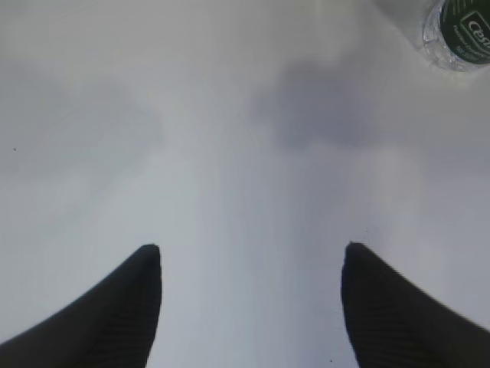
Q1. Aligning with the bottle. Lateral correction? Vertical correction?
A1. Move the gripper 136 mm right and 71 mm up.

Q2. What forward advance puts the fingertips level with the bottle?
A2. Roughly 167 mm.

